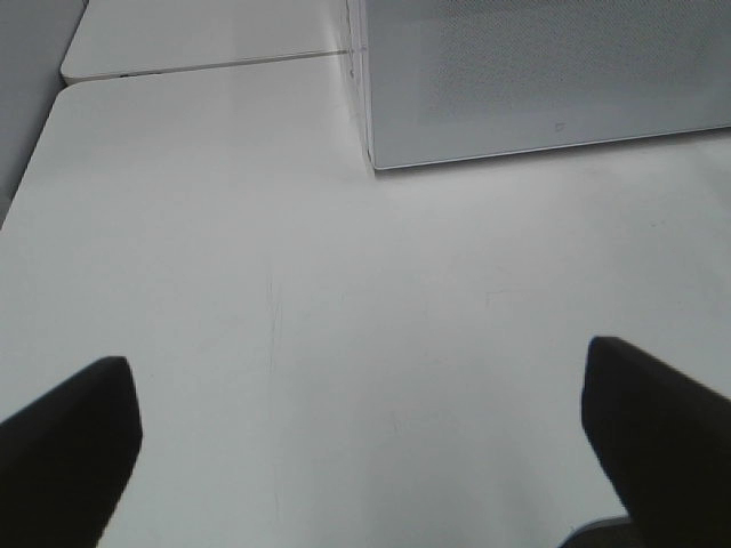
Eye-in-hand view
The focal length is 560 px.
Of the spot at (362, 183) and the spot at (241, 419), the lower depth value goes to the spot at (241, 419).
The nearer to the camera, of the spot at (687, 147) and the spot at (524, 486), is the spot at (524, 486).
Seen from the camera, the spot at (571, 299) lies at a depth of 0.423m.
